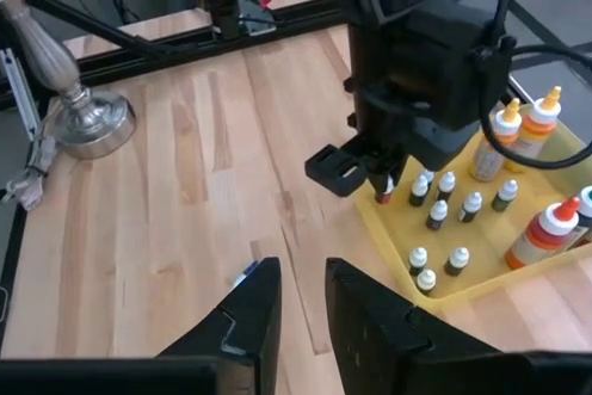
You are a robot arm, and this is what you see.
Would the bottle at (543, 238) turn out too wide for fingers spreading to 50 millimeters? Write 1 for yes and 0 for no.
=> 0
To end up at the bottle, should the white cap at (426, 278) be nudged left or right?
=> right
Seen in the photo, is the yellow tray at (395, 220) positioned left or right of the bottle?
=> left
